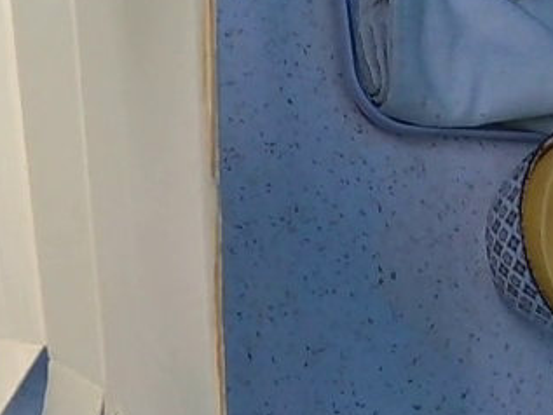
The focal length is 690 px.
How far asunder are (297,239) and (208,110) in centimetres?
28.2

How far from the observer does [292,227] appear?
0.360 m

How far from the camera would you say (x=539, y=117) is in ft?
1.350

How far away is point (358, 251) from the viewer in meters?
0.373

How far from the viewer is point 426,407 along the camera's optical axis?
0.370 metres

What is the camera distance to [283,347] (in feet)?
1.124

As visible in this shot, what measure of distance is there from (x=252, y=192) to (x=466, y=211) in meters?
0.136

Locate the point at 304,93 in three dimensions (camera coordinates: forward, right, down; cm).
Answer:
(38.2, 1.4, -6.2)

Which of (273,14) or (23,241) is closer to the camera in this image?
(23,241)

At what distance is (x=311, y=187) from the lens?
1.214 feet

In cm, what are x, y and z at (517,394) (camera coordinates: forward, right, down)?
(39.7, 13.8, 10.8)

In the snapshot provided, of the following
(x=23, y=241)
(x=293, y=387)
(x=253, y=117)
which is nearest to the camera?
(x=23, y=241)

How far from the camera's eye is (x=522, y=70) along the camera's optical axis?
393mm

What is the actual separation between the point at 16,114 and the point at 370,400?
239 mm

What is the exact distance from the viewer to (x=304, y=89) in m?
0.382

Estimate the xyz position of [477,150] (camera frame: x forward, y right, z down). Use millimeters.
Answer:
(423, 119, -33)

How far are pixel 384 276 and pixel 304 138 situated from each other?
87 millimetres

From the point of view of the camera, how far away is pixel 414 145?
405mm

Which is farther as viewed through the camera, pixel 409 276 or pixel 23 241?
pixel 409 276

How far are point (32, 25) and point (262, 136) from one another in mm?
192

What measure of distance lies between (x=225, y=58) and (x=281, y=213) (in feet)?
0.285

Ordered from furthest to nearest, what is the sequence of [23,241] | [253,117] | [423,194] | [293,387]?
1. [423,194]
2. [253,117]
3. [293,387]
4. [23,241]

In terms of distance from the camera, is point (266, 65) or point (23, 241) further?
point (266, 65)
